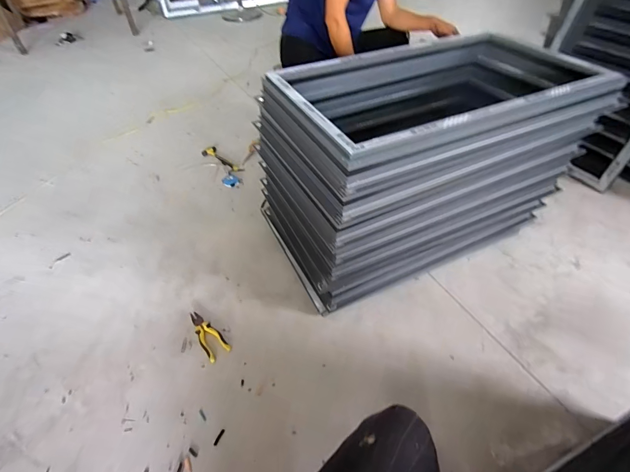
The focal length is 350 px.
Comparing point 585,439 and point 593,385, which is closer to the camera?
point 585,439

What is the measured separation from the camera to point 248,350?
1.085 m

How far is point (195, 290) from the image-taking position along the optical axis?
4.164 ft

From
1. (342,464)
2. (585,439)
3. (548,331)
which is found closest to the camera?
(342,464)

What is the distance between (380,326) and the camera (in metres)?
1.134

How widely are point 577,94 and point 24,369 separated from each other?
1.691m

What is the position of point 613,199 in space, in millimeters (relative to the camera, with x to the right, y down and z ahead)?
(1324, -163, 1565)

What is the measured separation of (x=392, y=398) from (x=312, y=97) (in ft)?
3.009

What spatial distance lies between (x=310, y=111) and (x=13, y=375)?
3.630 ft

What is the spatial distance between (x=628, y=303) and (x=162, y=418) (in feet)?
4.932

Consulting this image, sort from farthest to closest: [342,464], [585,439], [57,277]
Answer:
[57,277] → [585,439] → [342,464]

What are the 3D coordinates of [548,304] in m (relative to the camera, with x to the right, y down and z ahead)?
(0.774, 0.228, 1.169)

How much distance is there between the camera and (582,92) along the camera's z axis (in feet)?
2.968

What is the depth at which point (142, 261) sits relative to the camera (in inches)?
53.05

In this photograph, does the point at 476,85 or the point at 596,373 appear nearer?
the point at 596,373

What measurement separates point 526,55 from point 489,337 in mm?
950

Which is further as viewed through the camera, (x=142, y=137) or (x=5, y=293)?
(x=142, y=137)

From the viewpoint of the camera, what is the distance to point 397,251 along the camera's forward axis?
108.7 cm

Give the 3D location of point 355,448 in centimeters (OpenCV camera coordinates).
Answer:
(5.2, 27.0, 44.9)

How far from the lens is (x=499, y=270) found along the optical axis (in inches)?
50.18

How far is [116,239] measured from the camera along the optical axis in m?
1.420

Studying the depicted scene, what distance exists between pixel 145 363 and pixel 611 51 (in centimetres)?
208.8

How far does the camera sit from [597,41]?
1456 millimetres
